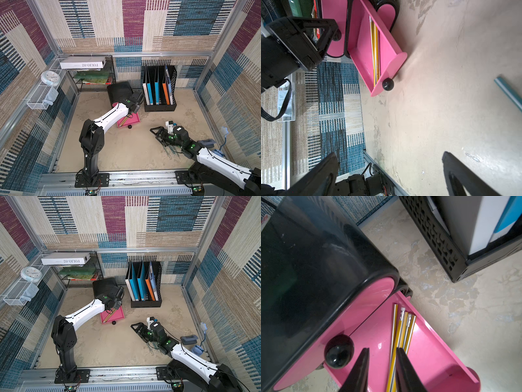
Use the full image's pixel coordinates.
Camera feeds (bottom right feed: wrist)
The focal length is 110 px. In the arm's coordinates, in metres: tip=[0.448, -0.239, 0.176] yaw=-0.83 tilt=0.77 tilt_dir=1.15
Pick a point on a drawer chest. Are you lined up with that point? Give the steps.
Drawer chest: at (307, 263)
Going straight down, the gripper lands at: (404, 337)
Error right in the picture ≈ -0.071 m
Error up in the picture ≈ 0.078 m
Picture right, in the arm's axes = (cos(yaw), sin(yaw)) = (cos(-0.83), sin(-0.83)) = (0.675, -0.738)
Picture up, in the arm's axes = (-sin(yaw), cos(yaw)) = (0.738, 0.675)
Move = error right * picture right + error up * picture up = -0.071 * (0.675, -0.738) + 0.078 * (0.738, 0.675) = (0.010, 0.105) m
Goal = tip + move = (0.448, -0.239) + (0.010, 0.105) = (0.458, -0.134) m
Distance to move = sqrt(0.010^2 + 0.105^2) = 0.105 m
Lined up (within 0.02 m)? 0.105 >= 0.02, so no
